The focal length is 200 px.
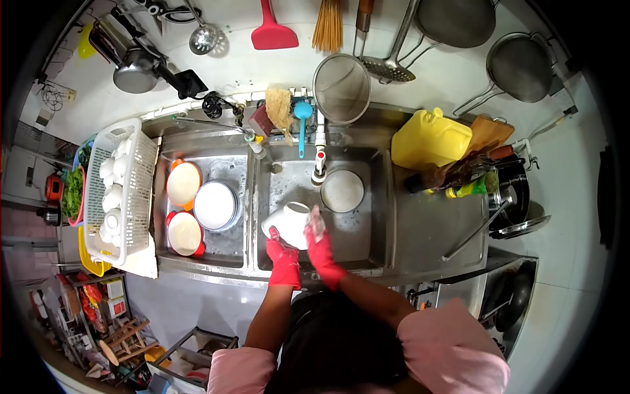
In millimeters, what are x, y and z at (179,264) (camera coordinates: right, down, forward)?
(-513, 265, 663)

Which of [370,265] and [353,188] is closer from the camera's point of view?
[370,265]

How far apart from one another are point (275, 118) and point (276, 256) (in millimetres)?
394

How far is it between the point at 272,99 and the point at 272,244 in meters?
0.398

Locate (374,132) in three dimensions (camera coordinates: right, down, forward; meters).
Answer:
(0.262, -0.254, 0.719)

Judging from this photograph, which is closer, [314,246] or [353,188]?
[314,246]

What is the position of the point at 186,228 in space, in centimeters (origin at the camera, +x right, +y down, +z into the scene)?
(-57.2, 14.3, 83.5)

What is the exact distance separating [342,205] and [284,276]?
0.500 metres

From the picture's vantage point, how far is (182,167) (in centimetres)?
81.0

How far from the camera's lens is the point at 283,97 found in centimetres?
49.8

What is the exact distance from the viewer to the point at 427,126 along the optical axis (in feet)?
1.463

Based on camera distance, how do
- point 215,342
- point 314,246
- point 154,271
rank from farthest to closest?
1. point 215,342
2. point 154,271
3. point 314,246

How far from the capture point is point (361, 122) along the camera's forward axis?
0.706 meters

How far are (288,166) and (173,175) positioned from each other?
1.860ft

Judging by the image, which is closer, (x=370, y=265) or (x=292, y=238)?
(x=292, y=238)

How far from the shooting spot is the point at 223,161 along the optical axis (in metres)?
0.824

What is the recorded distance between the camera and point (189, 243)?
2.649 ft

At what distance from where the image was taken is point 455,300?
0.912 feet

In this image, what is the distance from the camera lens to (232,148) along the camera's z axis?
757mm

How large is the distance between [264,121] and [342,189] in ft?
1.633

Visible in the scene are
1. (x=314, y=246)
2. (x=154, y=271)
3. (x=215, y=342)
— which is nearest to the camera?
(x=314, y=246)

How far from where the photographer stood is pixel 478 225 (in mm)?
692

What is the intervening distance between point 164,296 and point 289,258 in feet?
6.165
